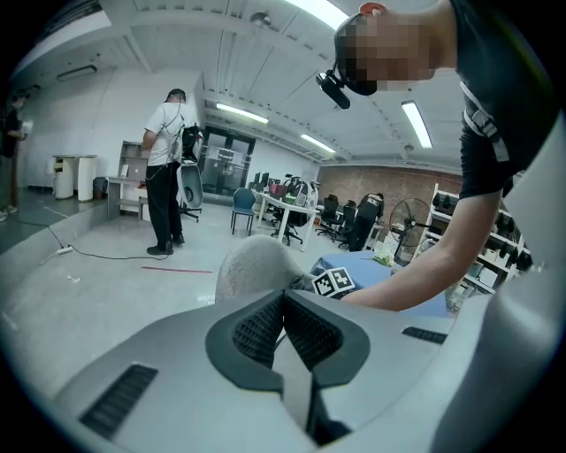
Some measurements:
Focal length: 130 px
viewer distance to the spot at x=355, y=241: 2.8 m.
deeper object, the spot at x=236, y=176 vs the spot at x=222, y=283: The spot at x=236, y=176.
the spot at x=386, y=177 depth: 3.4 m.
true distance the spot at x=222, y=283 to the spot at x=363, y=167: 5.2 m.
the spot at x=363, y=167 z distance from camera: 4.0 m.
the spot at x=355, y=241 / the spot at x=354, y=164 distance: 3.0 m.
the spot at x=362, y=155 distance from viewpoint: 4.0 m.
